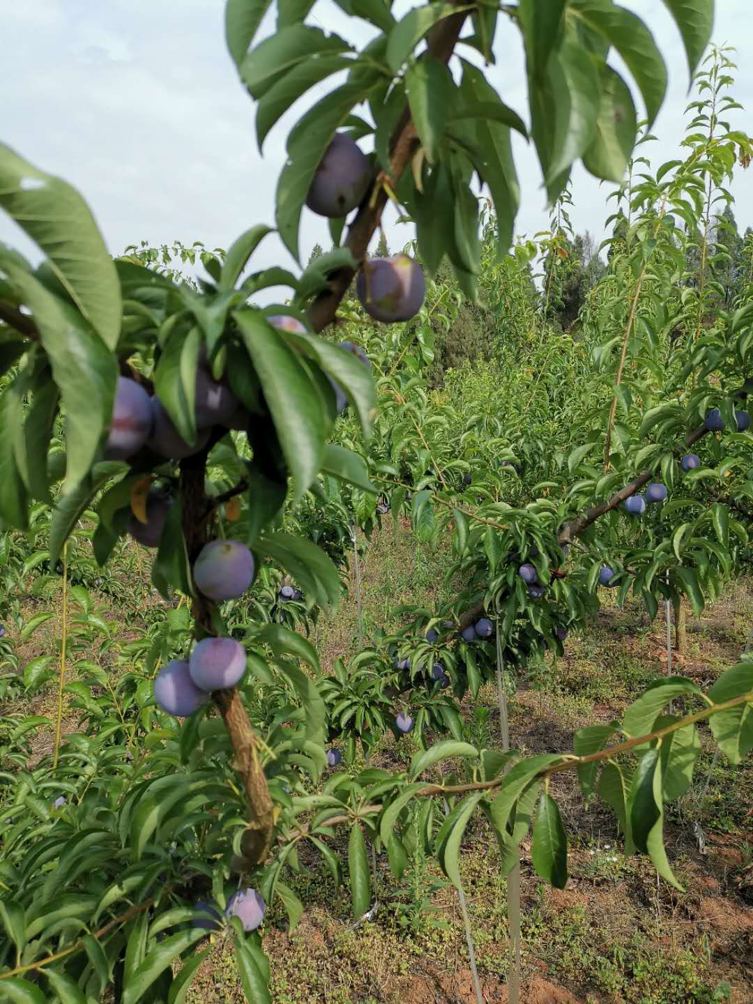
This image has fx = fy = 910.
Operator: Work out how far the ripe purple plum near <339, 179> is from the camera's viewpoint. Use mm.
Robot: 551 mm
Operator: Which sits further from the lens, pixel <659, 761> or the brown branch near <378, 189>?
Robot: pixel <659, 761>
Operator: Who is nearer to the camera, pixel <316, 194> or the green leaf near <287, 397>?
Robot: the green leaf near <287, 397>
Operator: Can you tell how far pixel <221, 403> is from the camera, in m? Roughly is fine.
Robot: 0.52 m
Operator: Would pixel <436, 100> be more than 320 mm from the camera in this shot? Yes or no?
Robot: yes
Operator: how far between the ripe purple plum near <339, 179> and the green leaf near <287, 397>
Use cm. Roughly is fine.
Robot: 16 cm
